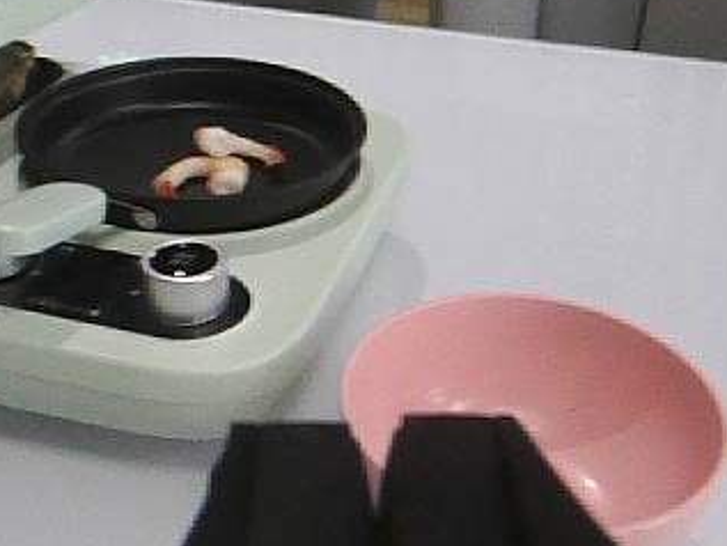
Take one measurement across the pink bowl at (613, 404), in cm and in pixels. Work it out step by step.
Actual span ≈ 12.8 cm
Edge pixels: (356, 350), (720, 469)
Span in pixels = √((720 - 356)² + (469 - 350)²) = 383 px
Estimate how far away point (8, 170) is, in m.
0.516
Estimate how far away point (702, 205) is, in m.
0.656
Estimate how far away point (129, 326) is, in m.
0.412
